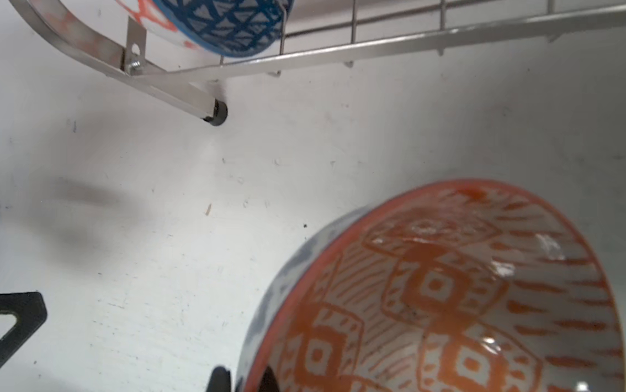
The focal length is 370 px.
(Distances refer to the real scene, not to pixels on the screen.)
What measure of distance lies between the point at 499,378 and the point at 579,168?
0.092 meters

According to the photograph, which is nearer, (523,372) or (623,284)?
(523,372)

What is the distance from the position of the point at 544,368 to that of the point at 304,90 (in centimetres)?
15.8

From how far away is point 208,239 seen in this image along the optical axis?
238mm

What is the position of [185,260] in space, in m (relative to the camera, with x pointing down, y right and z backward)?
(0.041, -0.087, -0.242)

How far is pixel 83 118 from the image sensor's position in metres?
0.284

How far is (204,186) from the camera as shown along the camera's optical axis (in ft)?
0.788

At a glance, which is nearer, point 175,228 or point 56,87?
point 175,228

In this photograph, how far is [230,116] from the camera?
0.237 meters

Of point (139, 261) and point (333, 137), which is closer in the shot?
point (333, 137)

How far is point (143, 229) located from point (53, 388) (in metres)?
0.153

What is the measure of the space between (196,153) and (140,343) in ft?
0.435

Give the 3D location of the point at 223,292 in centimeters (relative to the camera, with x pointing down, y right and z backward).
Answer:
(5.6, -5.8, -23.2)

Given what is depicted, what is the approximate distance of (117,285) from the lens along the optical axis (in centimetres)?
26.1

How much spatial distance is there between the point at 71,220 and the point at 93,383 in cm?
12.1

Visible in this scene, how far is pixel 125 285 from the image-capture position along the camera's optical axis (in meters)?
0.258

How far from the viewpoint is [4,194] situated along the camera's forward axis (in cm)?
31.6

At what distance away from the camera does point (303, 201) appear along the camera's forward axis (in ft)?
0.716

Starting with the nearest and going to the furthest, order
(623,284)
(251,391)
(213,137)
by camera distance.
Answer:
(251,391) → (623,284) → (213,137)

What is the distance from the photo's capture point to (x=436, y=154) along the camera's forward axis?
198mm

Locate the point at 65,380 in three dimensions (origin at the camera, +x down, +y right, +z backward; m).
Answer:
(0.139, -0.198, -0.273)

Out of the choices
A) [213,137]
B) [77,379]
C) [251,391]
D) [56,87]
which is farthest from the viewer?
[56,87]
